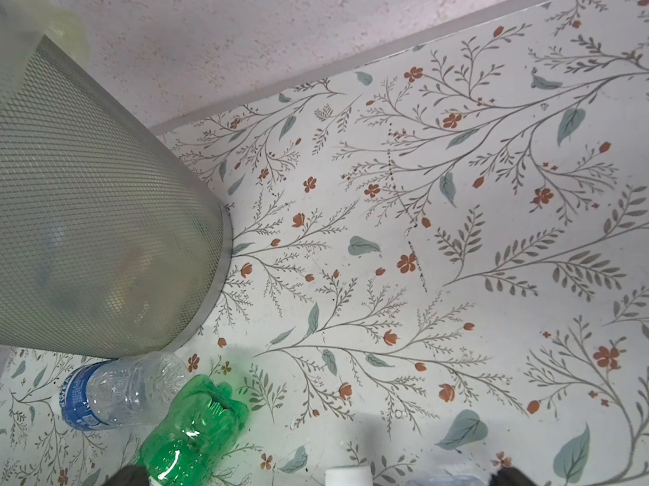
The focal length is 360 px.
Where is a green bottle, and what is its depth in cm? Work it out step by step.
Position in the image: (191, 440)
Opposite edges: (150, 433), (210, 475)
Size in the image = √((210 − 150)² + (475 − 433)²) = 73 px
Real size ≈ 6.0 cm
Distance from the camera = focal length × real size / size in the image = 360 × 6.0 / 73 = 29.6 cm
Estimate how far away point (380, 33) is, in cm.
42.2
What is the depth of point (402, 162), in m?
0.337
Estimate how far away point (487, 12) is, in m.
0.361
